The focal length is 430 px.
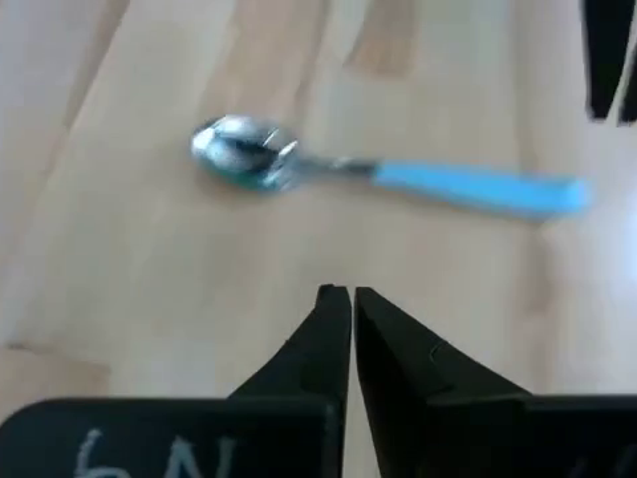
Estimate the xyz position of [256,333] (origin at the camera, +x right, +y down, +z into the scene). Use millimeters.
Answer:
(-20, 31, 141)

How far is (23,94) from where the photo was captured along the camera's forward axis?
0.517ft

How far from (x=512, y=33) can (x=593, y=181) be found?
0.083 metres

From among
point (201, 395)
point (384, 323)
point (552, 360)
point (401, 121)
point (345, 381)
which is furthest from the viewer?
point (401, 121)

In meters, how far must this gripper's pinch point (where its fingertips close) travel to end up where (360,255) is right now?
0.049

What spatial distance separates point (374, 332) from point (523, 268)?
0.105m

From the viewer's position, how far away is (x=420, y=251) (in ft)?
0.528

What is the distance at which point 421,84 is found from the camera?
18.9 centimetres

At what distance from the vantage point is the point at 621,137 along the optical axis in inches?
7.76

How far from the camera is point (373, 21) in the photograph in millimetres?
198

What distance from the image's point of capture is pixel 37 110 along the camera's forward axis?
15.6 cm

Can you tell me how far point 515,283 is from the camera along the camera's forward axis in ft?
0.533

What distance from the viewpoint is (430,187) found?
0.171 metres

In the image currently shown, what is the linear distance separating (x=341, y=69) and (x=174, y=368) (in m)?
0.135

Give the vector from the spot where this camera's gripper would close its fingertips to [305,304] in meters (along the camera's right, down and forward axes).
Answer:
(-0.015, 0.005, 0.038)

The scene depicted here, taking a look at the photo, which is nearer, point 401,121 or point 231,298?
point 231,298

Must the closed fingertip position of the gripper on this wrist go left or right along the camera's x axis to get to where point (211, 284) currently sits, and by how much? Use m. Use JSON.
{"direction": "left", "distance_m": 0.046}

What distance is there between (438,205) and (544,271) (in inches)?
1.89

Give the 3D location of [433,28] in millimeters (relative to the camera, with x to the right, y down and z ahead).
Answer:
(54, -100, 203)

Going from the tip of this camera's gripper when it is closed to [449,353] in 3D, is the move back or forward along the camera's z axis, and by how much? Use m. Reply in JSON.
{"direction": "back", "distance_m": 0.038}

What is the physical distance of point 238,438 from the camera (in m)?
0.034

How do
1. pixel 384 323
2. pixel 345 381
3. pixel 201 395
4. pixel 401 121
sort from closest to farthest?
pixel 345 381 → pixel 384 323 → pixel 201 395 → pixel 401 121

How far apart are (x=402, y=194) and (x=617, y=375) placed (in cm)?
10.2

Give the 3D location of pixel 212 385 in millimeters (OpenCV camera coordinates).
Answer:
(-33, 45, 134)

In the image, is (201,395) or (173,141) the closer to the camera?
(201,395)

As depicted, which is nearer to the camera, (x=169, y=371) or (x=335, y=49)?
(x=169, y=371)

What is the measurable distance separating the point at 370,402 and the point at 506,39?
19.4cm
